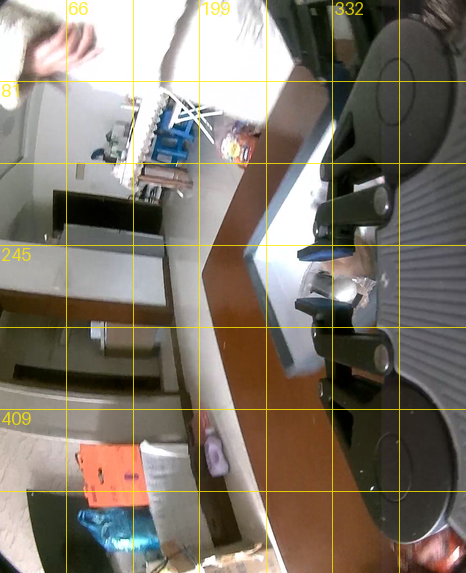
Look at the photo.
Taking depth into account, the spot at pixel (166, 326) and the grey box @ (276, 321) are 3.09 metres apart.
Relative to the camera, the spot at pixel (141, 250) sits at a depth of 3.67 metres.
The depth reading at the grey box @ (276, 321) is 0.32 metres.
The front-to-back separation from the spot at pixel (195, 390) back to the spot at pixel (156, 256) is 1.55 metres.
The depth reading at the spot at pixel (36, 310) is 2.48 metres.
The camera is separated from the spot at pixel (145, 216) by 4.85 metres.
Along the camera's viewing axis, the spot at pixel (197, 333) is 2.24 metres out.
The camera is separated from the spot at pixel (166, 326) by 3.23 metres.
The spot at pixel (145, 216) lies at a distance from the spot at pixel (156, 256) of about 1.57 metres.
